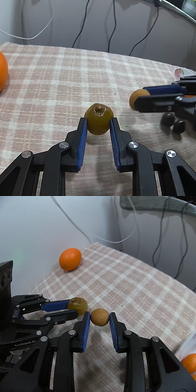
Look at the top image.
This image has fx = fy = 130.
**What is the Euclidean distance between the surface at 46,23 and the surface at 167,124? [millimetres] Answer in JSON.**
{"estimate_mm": 459}

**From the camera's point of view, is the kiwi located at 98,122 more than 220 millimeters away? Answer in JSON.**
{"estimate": false}

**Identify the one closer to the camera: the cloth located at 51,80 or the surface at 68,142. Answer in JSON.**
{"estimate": "surface at 68,142"}

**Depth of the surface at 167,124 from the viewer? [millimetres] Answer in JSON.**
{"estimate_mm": 178}

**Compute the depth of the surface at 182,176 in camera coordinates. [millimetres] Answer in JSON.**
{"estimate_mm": 50}

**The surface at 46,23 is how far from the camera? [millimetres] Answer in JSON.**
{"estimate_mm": 356}

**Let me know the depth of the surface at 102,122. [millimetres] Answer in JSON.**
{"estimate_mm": 118}

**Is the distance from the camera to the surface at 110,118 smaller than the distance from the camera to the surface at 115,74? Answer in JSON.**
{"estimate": true}

